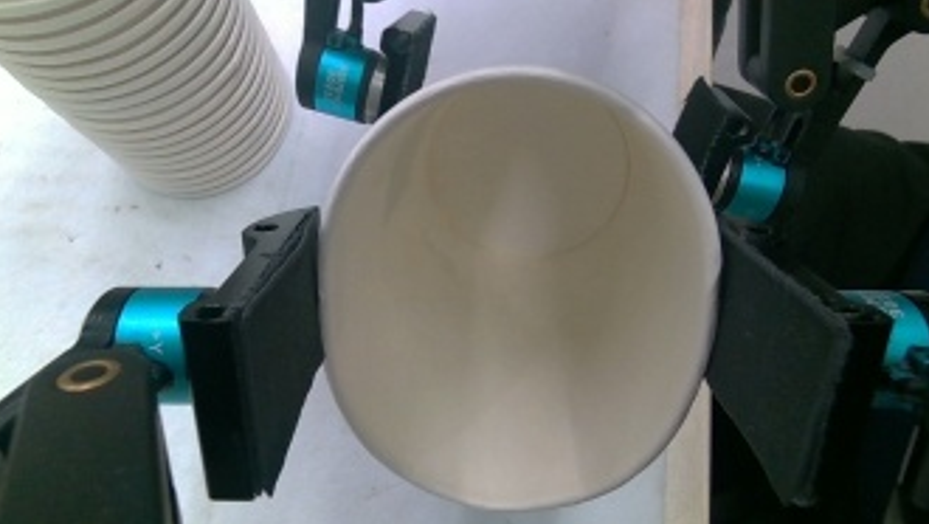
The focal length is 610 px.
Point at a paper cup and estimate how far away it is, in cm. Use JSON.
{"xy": [522, 243], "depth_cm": 13.5}
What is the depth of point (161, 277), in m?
0.22
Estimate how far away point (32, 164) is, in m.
0.24
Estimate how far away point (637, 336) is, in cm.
10.2
